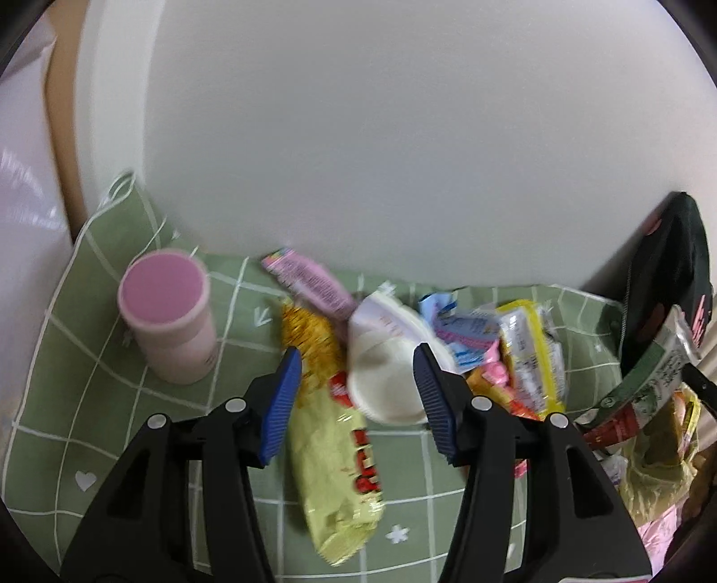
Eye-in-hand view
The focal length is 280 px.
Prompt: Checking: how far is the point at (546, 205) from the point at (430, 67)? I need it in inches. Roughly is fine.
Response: 6

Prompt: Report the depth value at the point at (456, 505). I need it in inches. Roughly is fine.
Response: 5

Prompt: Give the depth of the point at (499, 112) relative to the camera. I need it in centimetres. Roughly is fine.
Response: 13

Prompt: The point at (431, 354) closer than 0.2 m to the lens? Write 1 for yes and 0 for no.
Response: 1

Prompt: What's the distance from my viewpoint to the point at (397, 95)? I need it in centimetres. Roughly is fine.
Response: 13

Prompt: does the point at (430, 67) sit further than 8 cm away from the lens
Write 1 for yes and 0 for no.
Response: 1

